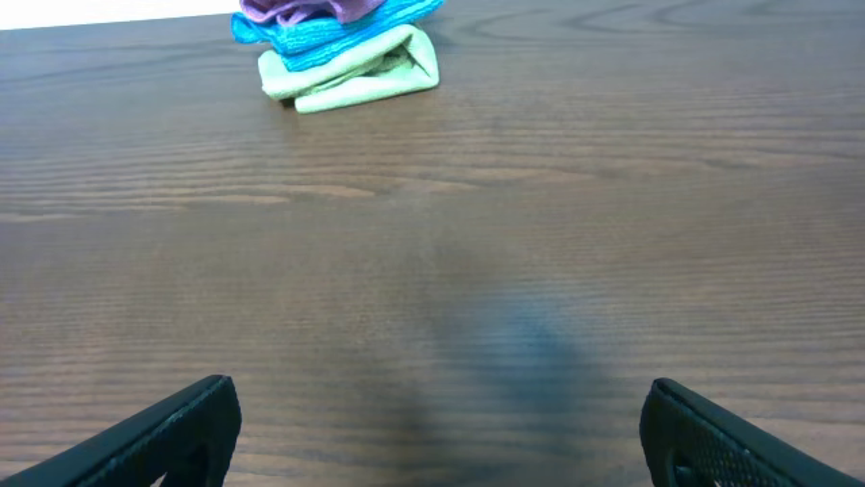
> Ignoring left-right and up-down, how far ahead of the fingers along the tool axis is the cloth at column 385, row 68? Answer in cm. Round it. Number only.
35
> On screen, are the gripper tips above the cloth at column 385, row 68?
No
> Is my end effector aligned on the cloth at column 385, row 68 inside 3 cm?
No
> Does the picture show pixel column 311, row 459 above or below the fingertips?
Below
